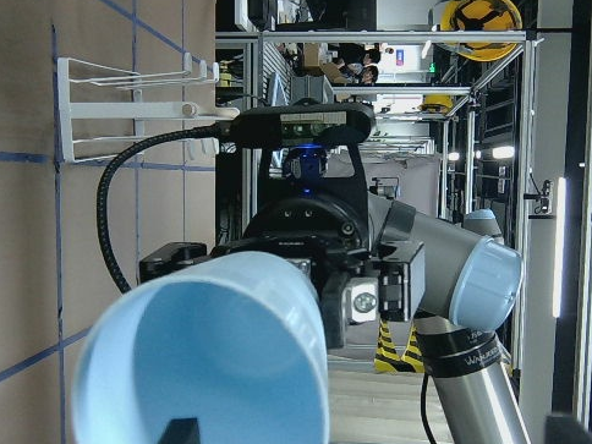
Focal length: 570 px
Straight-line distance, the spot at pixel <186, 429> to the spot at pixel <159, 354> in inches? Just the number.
3
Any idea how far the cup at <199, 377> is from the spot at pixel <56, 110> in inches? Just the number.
24
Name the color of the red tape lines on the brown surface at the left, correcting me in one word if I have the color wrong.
Blue
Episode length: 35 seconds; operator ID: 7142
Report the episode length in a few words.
35 seconds
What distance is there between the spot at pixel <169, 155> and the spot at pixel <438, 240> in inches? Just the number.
31
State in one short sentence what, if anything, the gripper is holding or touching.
A light blue cup appears to be held right in front of the camera.
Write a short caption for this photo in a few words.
Robot arm in a cluttered workshop
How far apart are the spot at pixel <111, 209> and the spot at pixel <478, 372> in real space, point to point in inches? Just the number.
24
